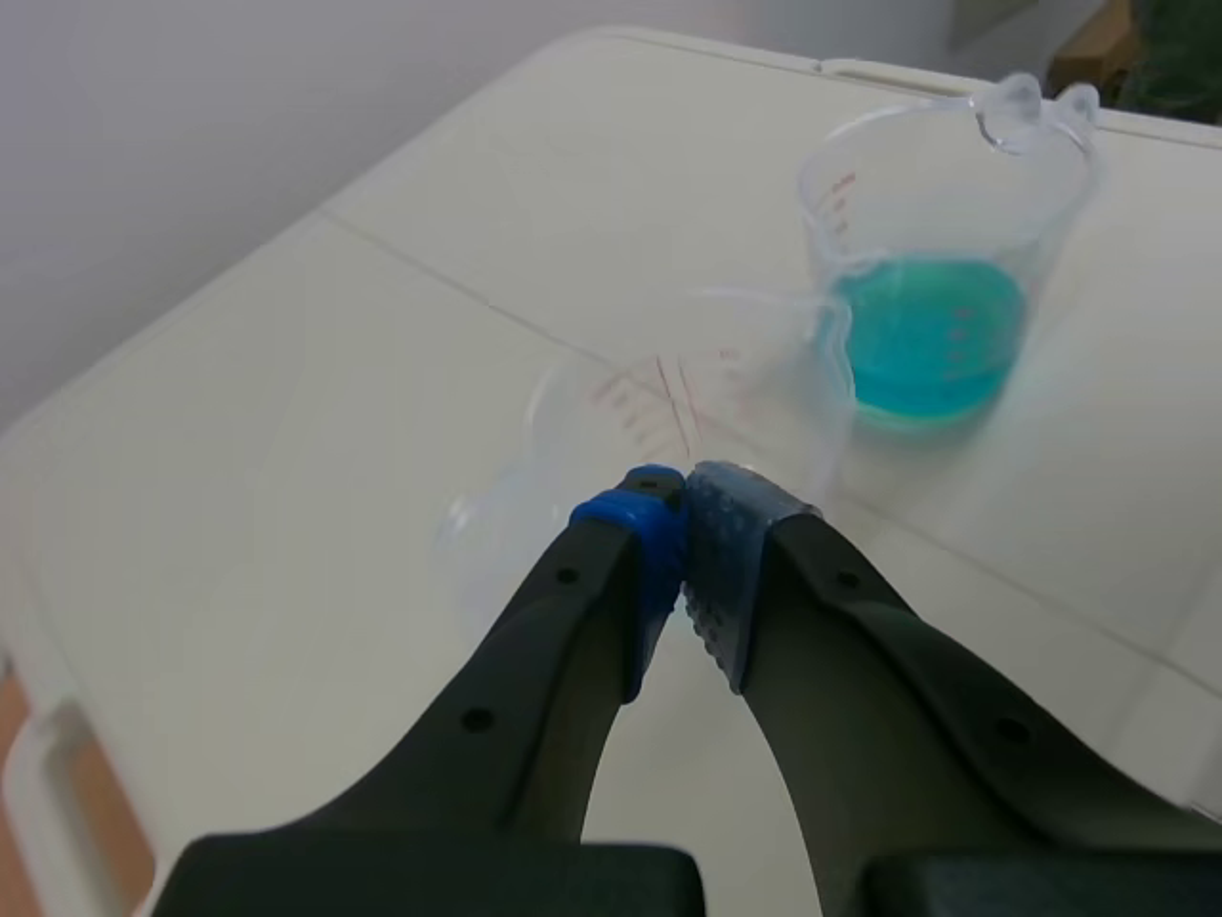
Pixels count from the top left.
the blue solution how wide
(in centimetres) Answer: approximately 6.3 cm
